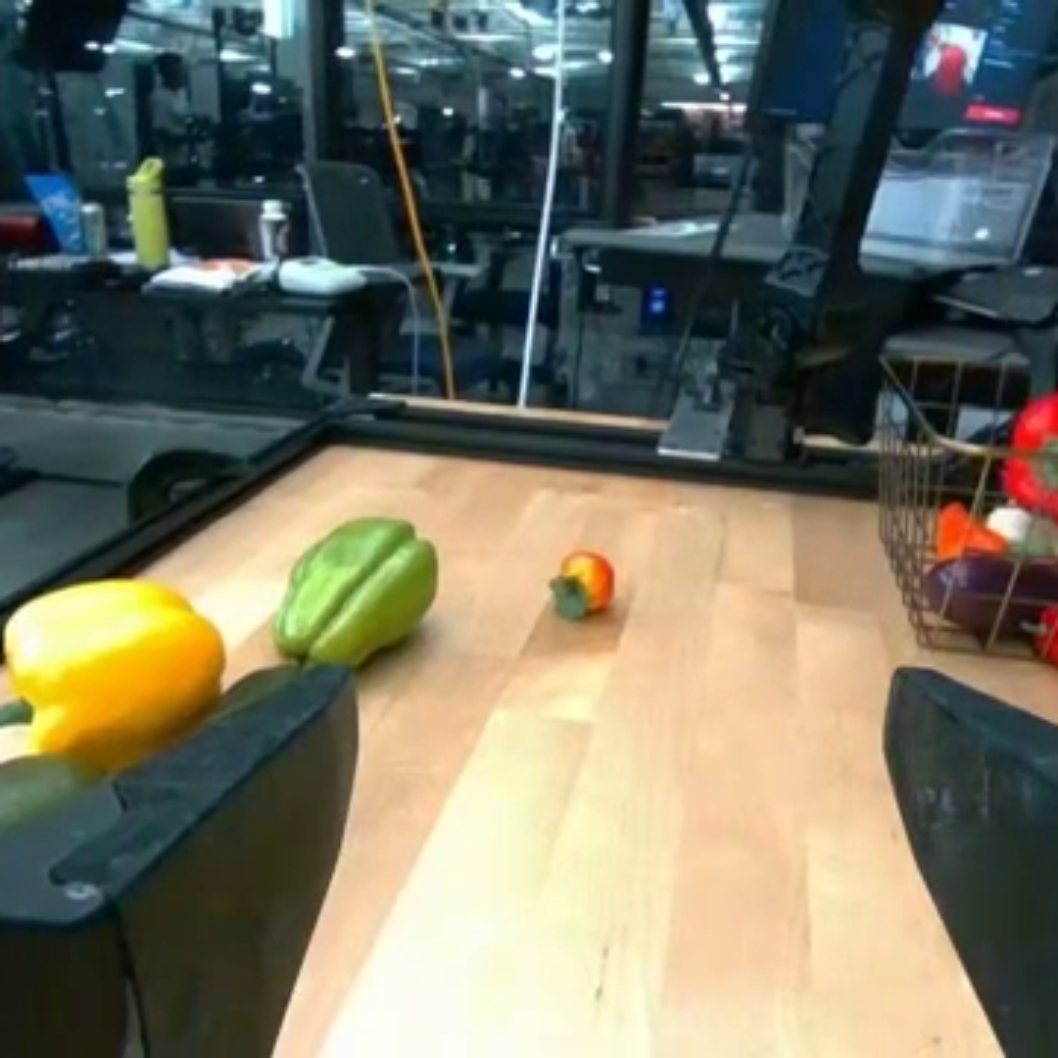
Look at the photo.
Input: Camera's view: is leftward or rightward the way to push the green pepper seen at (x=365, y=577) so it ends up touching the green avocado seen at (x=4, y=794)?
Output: leftward
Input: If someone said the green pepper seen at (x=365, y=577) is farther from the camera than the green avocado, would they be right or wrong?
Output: right
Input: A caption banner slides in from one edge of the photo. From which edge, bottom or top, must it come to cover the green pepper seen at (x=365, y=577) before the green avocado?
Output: top
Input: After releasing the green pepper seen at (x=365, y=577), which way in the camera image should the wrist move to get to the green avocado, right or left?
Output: left
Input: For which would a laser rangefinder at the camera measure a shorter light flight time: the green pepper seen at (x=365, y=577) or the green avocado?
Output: the green avocado
